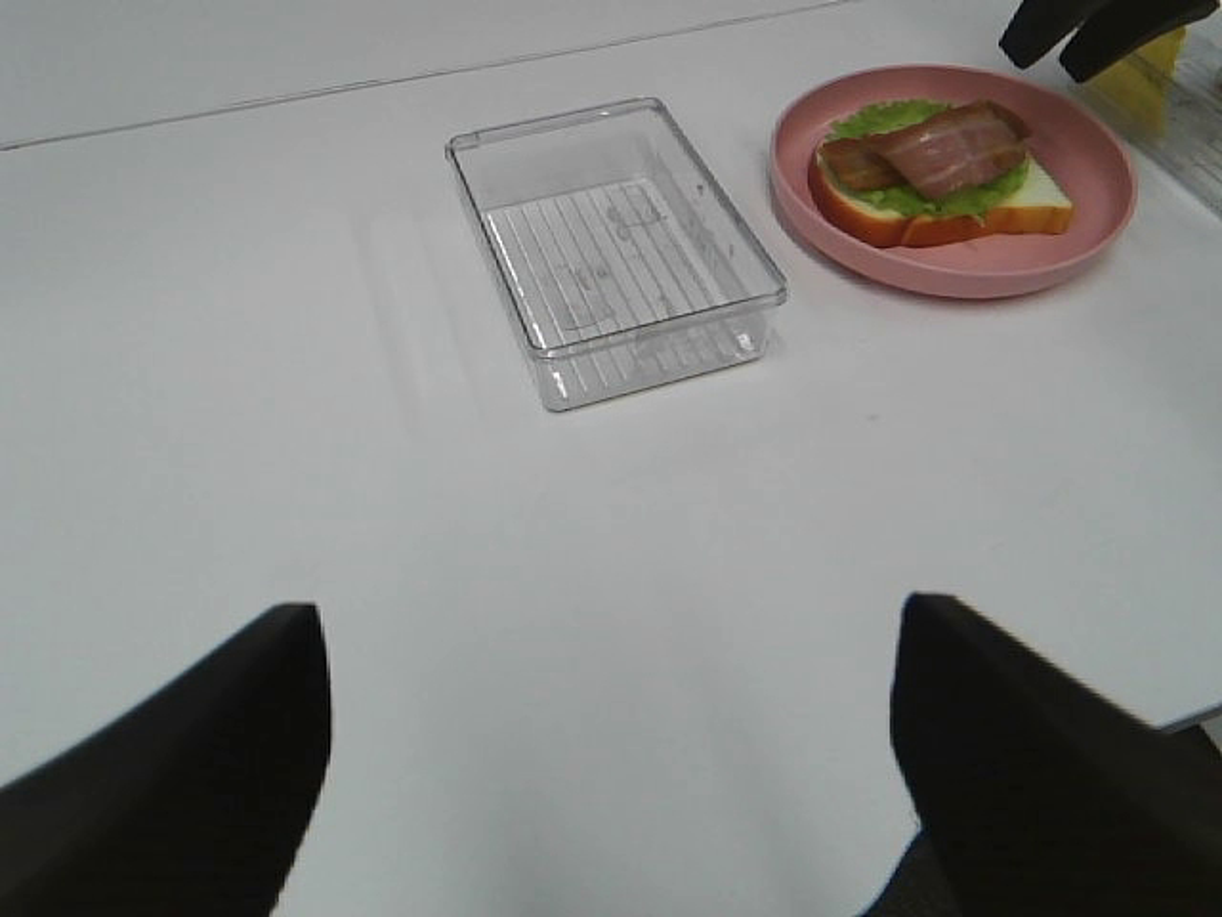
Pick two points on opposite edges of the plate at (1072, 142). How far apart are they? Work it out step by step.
Actual size: about 20.5 cm
Opposite edges: (772, 161), (1134, 201)
Size in the image = sqrt((1134 - 772)^2 + (201 - 161)^2) = 364 px
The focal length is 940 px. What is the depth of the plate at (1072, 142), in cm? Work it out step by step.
Depth = focal length * actual size / size in the image = 940 * 20.5 / 364 = 52.9 cm
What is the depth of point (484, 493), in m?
0.444
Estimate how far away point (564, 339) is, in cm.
51.0
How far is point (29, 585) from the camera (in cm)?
41.4
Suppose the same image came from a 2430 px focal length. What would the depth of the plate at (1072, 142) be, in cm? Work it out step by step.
Depth = focal length * actual size / size in the image = 2430 * 20.5 / 364 = 136.9 cm
